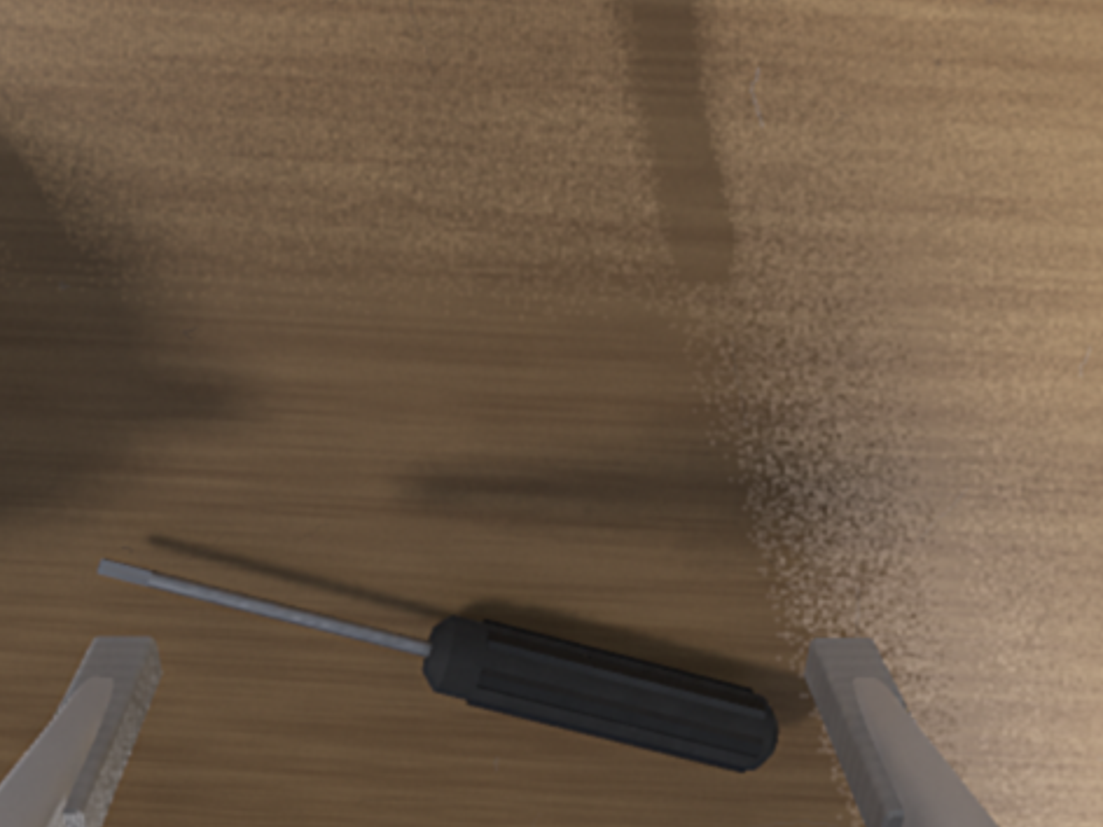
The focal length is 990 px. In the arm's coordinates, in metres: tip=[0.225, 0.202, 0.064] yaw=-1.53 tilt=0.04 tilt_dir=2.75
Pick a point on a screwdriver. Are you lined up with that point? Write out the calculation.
Screwdriver: at (545, 678)
Where the gripper would land: (486, 485)
Error right in the image ~ 0.011 m
Error up in the image ~ -0.037 m
Image right, in the arm's axes = (cos(yaw), sin(yaw)) = (cos(-1.53), sin(-1.53)) = (0.041, -0.999)
Image up, in the arm's axes = (-sin(yaw), cos(yaw)) = (0.999, 0.041)
Move = error right * image right + error up * image up = 0.011 * (0.041, -0.999) + (-0.037) * (0.999, 0.041) = (-0.037, -0.013) m
Goal = tip + move = (0.225, 0.202) + (-0.037, -0.013) = (0.188, 0.189) m
Distance to move = sqrt((-0.037)**2 + (-0.013)**2) = 0.039 m
Lined up (within 0.02 m)? 0.039 >= 0.02, so no
